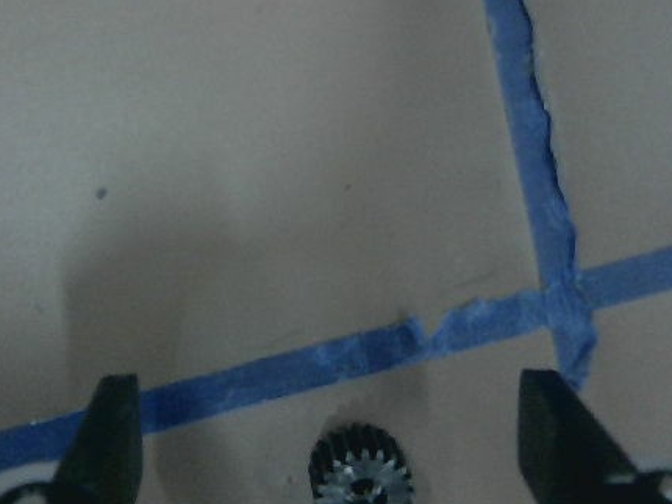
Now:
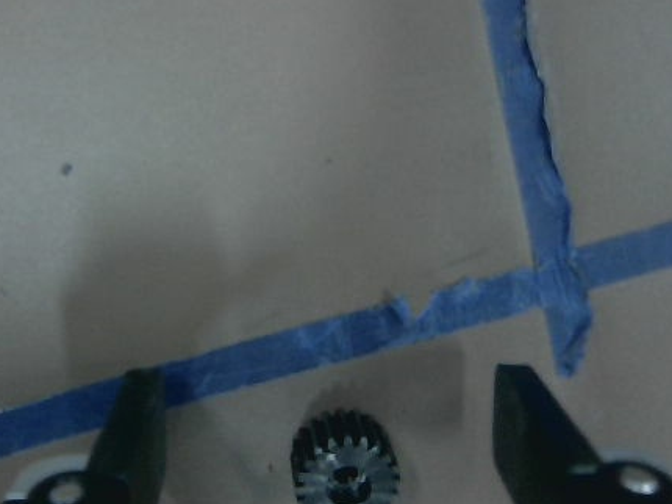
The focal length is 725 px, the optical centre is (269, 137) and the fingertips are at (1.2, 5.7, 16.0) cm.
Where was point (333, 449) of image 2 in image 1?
[351, 461]
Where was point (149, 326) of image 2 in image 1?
[175, 342]
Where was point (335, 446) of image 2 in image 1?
[352, 459]
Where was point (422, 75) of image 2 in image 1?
[436, 108]
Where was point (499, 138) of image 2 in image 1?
[508, 167]
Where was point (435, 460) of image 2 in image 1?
[447, 474]
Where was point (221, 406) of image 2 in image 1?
[243, 419]
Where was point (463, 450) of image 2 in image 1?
[475, 463]
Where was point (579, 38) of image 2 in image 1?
[582, 73]
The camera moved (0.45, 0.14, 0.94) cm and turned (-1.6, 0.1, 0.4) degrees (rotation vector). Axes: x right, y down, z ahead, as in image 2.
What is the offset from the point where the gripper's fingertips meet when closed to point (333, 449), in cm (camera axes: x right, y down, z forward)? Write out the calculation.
Match in image 1: (351, 461)
Lens distortion: small
Without the rotation = (351, 461) rotated by (1.6, -0.1, -0.4) degrees = (351, 436)
Parallax in x = 351 − 333 = 18 px
Pixels from centre = 351 − 269 = 82 px
Depth = (focal length × move right − pixels from centre × move ahead) / parallax = (725 × 0.45 − 82 × 0.94) / 18 = (326.25 − 77.08) / 18 = 249.17 / 18 = 13.8 cm
Right of the camera = (x − centre x) × depth / focal length = (333 − 269) × 13.8 / 725 = 1.2 cm
Down from the camera = (y − centre y) × depth / focal length = (449 − 137) × 13.8 / 725 = 5.9 cm
Offset = (right, down, depth) − fingertips = (1.2, 5.9, 13.8) − (1.2, 5.7, 16.0) = (0.0, 0.2, -2.2) cm
Would the fingertips close on that exact spot? yes
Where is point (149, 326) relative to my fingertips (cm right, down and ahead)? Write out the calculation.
Match in image 1: (175, 342)
Lens distortion: small
Without the rotation = (175, 342) rotated by (1.6, -0.1, -0.4) degrees = (176, 321)
Parallax in x = 176 − 149 = 27 px
Pixels from centre = 176 − 269 = -93 px
Depth = (focal length × move right − pixels from centre × move ahead) / parallax = (725 × 0.45 − (-93) × 0.94) / 27 = (326.25 − (-87.42)) / 27 = 413.67 / 27 = 15.3 cm
Right of the camera = (x − centre x) × depth / focal length = (149 − 269) × 15.3 / 725 = -2.5 cm
Down from the camera = (y − centre y) × depth / focal length = (326 − 137) × 15.3 / 725 = 4.0 cm
Offset = (right, down, depth) − fingertips = (-2.5, 4.0, 15.3) − (1.2, 5.7, 16.0) = (-3.7, -1.7, -0.7) cm
Would the fingertips close on that exact spot? no
